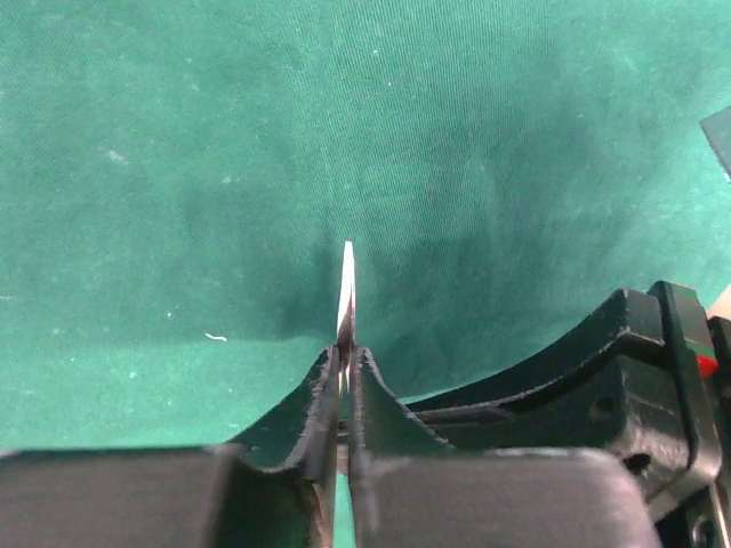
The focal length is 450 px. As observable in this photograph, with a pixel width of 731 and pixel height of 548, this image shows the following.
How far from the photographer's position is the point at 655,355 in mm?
108

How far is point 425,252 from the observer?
15.2 centimetres

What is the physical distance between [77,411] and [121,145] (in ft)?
0.317

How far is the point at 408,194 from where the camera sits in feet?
0.450

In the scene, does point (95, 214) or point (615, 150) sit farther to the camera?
point (615, 150)

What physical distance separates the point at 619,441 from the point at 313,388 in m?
0.065

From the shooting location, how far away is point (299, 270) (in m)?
0.142

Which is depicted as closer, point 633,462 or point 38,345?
point 633,462

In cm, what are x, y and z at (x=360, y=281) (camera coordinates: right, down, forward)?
(-0.4, 0.1, 15.1)

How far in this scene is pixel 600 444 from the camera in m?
0.091

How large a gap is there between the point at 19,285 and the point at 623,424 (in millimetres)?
152

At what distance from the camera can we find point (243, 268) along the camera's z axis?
136mm

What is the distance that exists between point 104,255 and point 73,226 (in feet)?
0.035

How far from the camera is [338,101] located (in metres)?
0.115

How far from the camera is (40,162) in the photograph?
104 mm

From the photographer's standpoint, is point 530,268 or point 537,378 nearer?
point 537,378

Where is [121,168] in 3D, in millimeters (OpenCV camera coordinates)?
(-62, -27, 109)

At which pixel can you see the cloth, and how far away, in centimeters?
[514,137], 13.6 centimeters
